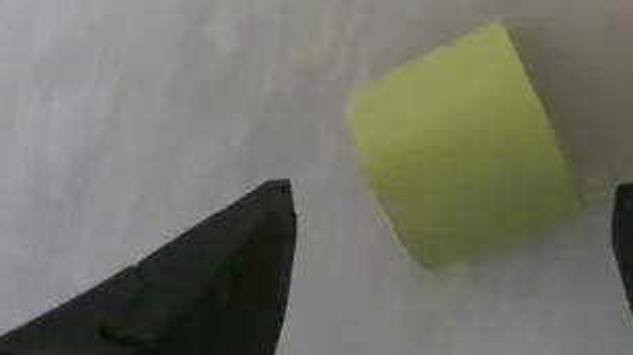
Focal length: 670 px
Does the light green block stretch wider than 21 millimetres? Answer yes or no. Yes.
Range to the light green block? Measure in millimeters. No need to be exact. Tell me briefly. Measured from the camera, the light green block is 112 millimetres away.
